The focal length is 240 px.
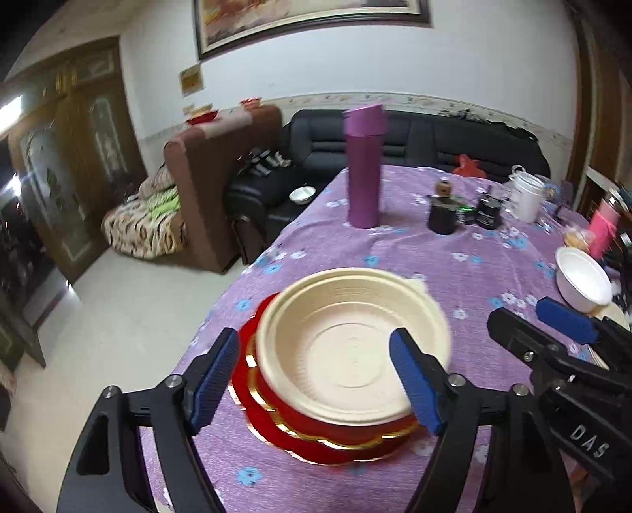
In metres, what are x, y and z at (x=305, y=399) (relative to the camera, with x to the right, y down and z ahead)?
(-0.006, 0.080, 0.130)

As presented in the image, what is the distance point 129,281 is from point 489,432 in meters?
2.167

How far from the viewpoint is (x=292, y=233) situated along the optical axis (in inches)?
15.96

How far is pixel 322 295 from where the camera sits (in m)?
0.213

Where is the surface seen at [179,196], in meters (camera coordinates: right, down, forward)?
(-0.743, -0.378, 1.139)

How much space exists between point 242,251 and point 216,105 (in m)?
1.416

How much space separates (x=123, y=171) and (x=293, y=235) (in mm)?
3025

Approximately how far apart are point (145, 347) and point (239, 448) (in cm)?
133.7

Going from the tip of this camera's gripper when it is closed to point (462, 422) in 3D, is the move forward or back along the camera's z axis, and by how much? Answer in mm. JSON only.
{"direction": "back", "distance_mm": 79}

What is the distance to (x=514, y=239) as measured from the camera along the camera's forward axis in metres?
0.368

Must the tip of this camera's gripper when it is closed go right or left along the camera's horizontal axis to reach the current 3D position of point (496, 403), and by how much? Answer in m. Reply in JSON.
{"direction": "right", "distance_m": 0.063}

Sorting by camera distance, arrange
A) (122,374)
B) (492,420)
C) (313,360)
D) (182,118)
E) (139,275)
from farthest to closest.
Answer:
(182,118) → (139,275) → (122,374) → (313,360) → (492,420)

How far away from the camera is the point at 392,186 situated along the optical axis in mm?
559

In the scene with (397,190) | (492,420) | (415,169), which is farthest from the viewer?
(415,169)

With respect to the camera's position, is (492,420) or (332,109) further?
(332,109)

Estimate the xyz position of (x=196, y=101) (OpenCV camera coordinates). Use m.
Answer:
(-1.116, -1.548, 1.699)

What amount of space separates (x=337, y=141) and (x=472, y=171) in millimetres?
850

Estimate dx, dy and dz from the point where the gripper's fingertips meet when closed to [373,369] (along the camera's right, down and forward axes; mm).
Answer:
(46, 48, 47)

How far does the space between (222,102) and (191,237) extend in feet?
4.265

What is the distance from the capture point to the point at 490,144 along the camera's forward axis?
1053 millimetres

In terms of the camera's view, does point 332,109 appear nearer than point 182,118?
Yes

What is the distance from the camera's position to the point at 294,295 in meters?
0.205

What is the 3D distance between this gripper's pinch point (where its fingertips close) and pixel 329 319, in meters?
0.084

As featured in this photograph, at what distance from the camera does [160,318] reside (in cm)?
125.5

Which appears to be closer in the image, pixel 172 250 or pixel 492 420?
pixel 492 420

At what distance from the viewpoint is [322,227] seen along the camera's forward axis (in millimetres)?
426

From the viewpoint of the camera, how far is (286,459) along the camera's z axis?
0.166 metres
